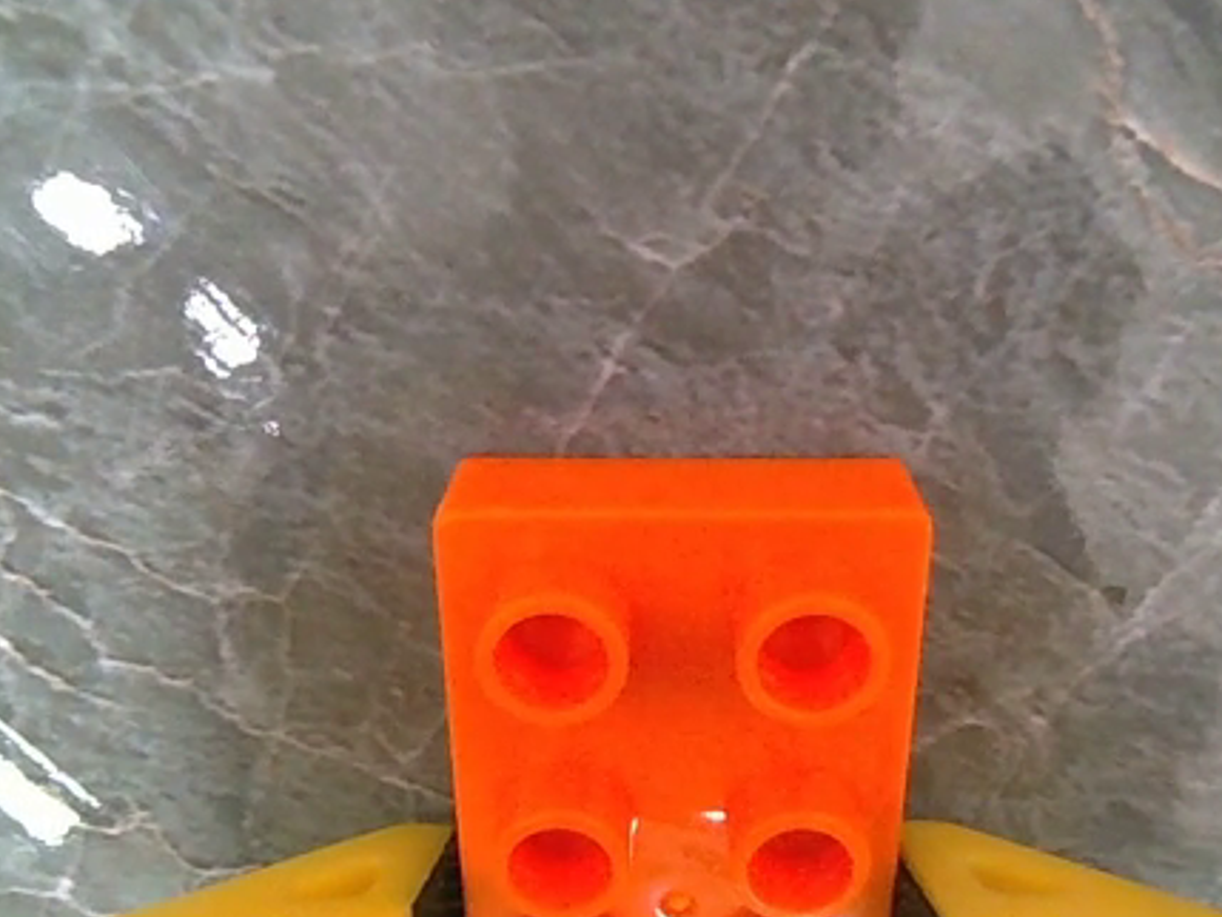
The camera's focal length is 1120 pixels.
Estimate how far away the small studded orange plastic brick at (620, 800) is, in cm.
7.8
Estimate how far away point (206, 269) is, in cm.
7.4
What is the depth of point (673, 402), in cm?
7.7
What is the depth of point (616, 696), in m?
0.075
